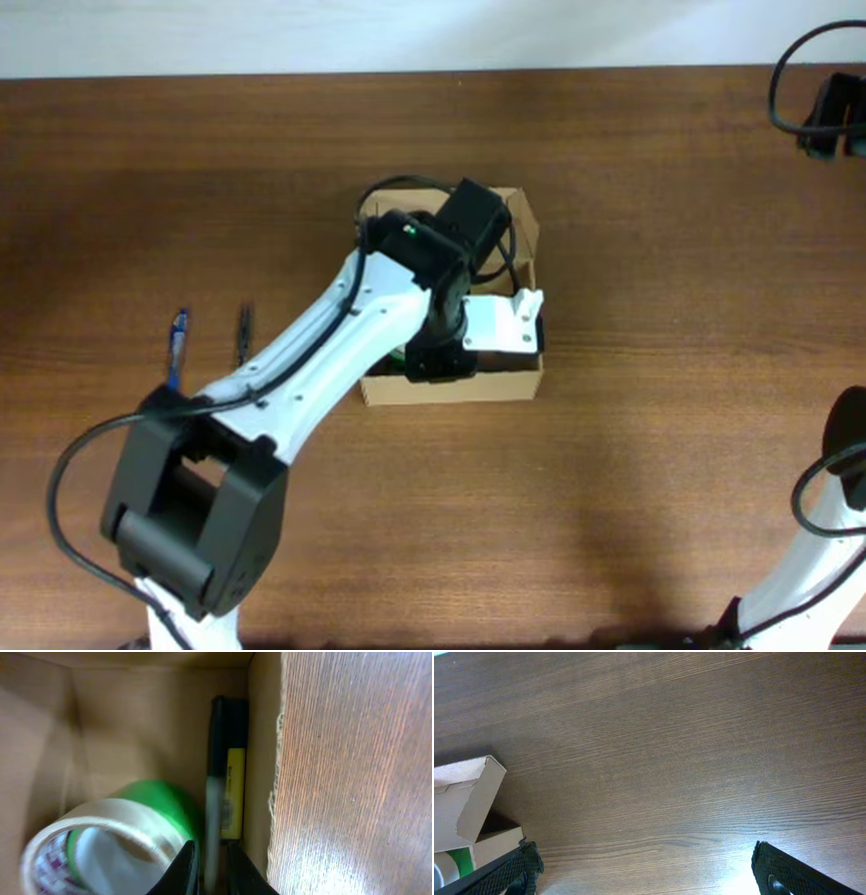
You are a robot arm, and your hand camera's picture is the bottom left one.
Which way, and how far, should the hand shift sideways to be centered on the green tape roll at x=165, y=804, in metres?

0.033 metres left or so.

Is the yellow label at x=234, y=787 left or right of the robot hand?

For the yellow label at x=234, y=787, it's right.

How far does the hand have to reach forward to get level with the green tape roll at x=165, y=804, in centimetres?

The green tape roll at x=165, y=804: 5.3 centimetres.

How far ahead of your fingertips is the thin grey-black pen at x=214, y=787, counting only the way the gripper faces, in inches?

I'd say 2.7 inches.

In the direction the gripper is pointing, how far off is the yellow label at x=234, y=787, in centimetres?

Around 6.9 centimetres to go.

